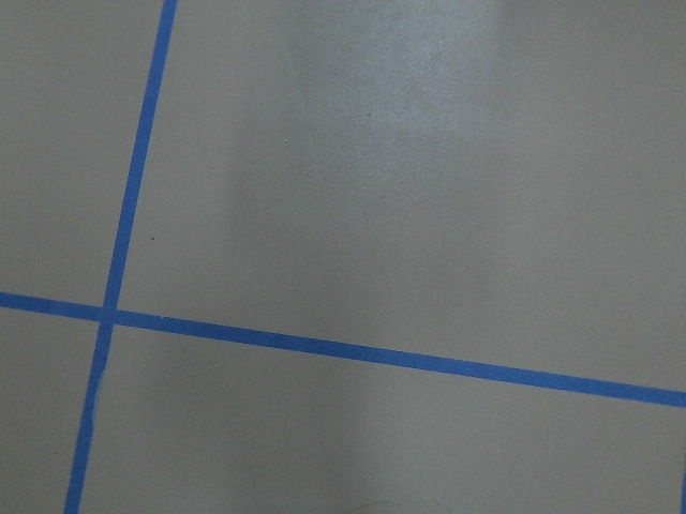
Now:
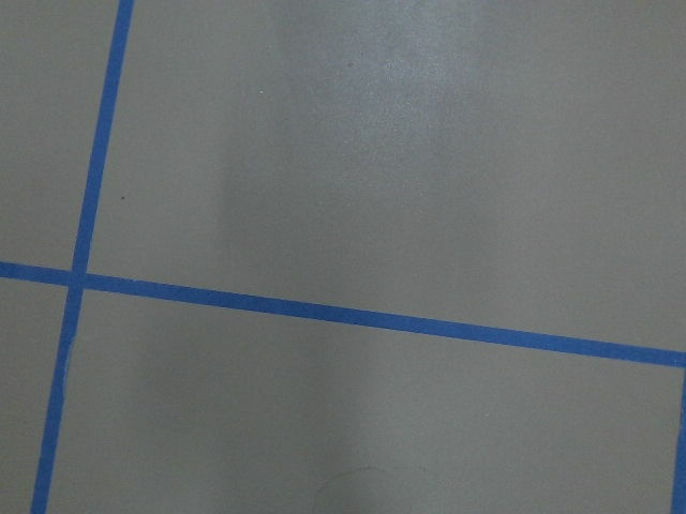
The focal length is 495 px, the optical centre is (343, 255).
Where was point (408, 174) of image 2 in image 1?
[424, 218]
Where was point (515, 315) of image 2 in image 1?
[525, 355]
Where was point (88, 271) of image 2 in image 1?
[118, 307]
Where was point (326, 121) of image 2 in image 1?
[346, 168]
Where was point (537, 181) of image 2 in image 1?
[546, 227]
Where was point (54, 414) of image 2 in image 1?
[83, 445]
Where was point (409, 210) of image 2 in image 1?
[424, 253]
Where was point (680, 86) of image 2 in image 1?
[682, 137]
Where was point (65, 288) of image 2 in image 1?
[97, 323]
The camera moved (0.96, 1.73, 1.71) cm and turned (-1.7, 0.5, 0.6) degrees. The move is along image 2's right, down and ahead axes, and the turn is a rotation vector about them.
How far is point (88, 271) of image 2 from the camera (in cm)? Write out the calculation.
Match in image 1: (118, 307)
Lens distortion: small
Without the rotation = (118, 307) rotated by (1.7, -0.5, -0.6) degrees = (114, 295)
Disparity in x = 114 - 88 = 26 px
Pixels from centre = 114 - 343 = -229 px
Depth = (focal length * move right - pixels from centre * move ahead) / disparity = (495 * 0.96 - (-229) * 1.71) / 26 = (475.2 - (-391.59)) / 26 = 866.79 / 26 = 33.3 cm
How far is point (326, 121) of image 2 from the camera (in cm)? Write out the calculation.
Match in image 1: (346, 168)
Lens distortion: small
Without the rotation = (346, 168) rotated by (1.7, -0.5, -0.6) degrees = (341, 153)
Disparity in y = 153 - 121 = 32 px
Pixels from centre = 153 - 255 = -102 px
Depth = (focal length * move down - pixels from centre * move ahead) / disparity = (495 * 1.73 - (-102) * 1.71) / 32 = (856.35 - (-174.42)) / 32 = 1030.77 / 32 = 32.2 cm
